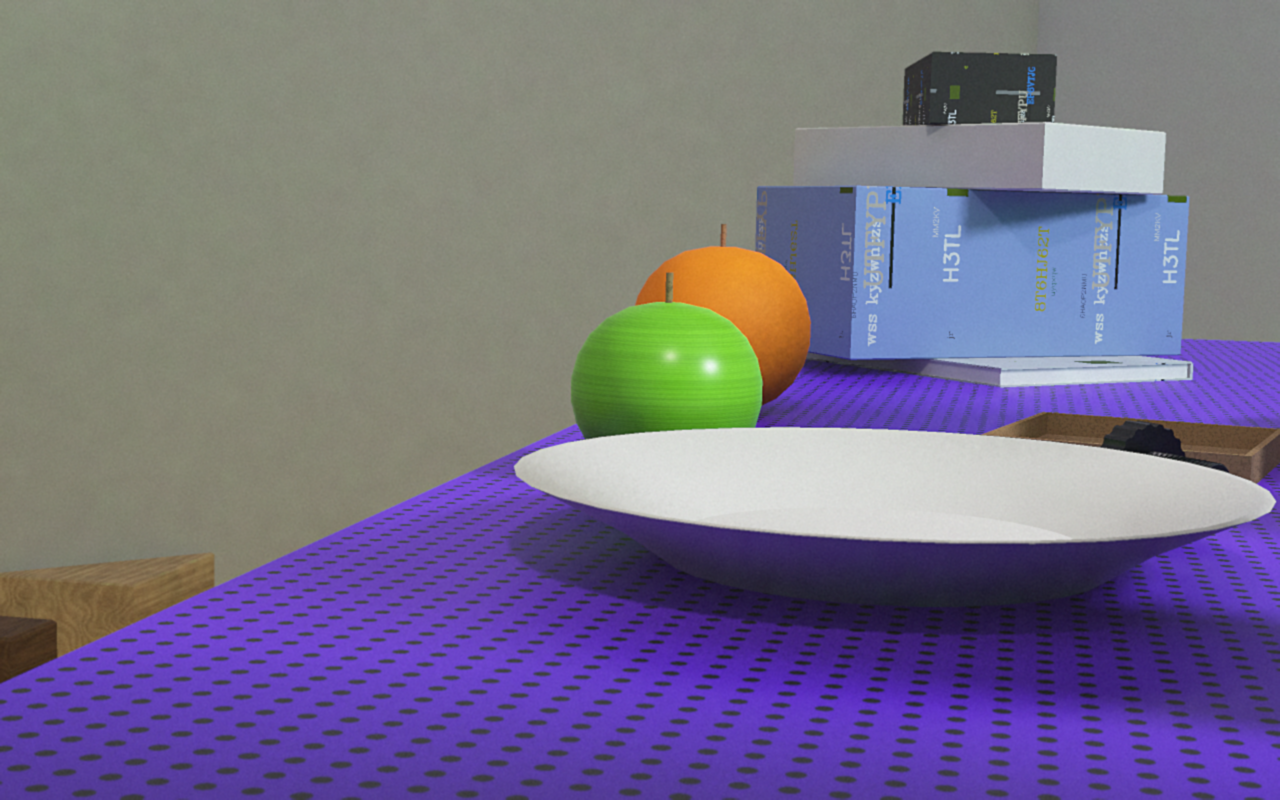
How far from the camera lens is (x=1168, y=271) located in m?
1.060

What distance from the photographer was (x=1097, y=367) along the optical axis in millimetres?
990

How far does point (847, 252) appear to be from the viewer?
981mm

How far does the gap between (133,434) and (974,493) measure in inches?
126.78

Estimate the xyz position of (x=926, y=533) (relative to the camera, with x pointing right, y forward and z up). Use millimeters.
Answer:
(79, 488, -37)

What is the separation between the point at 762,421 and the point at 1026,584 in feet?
1.209

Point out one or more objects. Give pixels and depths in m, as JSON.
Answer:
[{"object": "box", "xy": [983, 157], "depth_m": 0.990}]

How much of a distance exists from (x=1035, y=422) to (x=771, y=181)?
3756 mm

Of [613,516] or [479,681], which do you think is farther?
[613,516]

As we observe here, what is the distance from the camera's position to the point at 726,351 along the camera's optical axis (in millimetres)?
578

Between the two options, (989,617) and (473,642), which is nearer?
(473,642)

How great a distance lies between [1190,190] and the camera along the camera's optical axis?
14.810ft

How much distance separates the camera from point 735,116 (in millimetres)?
4336

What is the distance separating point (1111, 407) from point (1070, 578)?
0.473 meters

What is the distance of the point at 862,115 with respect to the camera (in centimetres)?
457.0

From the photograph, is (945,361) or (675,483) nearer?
(675,483)

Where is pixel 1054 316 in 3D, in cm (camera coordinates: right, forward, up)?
(24.1, 103.1, 4.8)

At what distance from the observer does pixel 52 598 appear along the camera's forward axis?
3385mm
